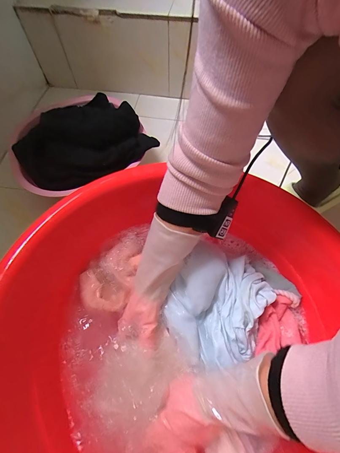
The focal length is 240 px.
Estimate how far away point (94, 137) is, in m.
0.496
